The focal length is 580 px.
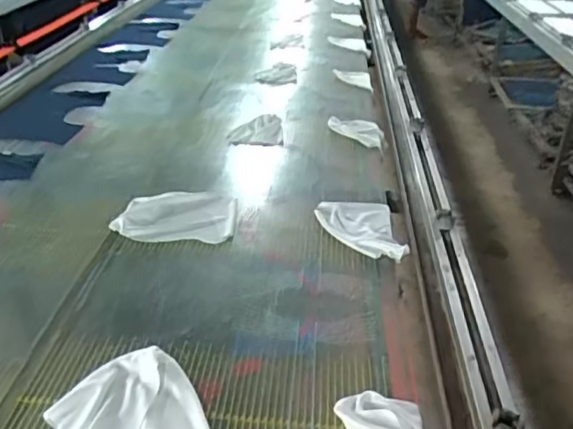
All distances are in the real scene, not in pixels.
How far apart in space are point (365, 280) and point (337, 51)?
1725 mm

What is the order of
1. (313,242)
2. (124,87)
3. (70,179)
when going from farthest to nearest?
(124,87) > (70,179) > (313,242)

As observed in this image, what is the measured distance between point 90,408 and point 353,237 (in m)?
0.58

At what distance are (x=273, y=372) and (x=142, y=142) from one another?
0.87 m

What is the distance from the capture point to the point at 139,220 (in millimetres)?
1142

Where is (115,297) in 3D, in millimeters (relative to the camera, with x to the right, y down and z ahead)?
(-268, 131, 903)

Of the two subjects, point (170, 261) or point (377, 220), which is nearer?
point (170, 261)

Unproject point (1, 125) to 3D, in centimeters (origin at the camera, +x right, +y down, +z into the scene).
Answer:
(-74.2, -23.1, 149.1)

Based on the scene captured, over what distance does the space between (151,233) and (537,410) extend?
4.406 ft

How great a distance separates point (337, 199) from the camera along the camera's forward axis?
1265mm

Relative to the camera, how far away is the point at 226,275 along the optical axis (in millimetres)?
1006

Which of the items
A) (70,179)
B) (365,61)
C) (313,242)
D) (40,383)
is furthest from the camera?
(365,61)

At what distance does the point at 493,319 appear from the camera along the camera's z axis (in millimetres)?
2194

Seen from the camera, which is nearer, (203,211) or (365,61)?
(203,211)

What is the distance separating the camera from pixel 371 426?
73.3cm

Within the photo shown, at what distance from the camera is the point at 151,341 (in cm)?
86.5

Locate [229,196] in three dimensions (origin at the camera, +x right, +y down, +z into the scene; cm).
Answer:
(-12.7, -4.0, 128.3)

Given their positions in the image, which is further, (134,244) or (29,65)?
(29,65)

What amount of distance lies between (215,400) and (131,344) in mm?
160

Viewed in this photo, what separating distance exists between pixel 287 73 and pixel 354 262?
118.1 cm

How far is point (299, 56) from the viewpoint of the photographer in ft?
7.59

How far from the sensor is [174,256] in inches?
41.97

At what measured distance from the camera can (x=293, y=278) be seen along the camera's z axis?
102.0 centimetres
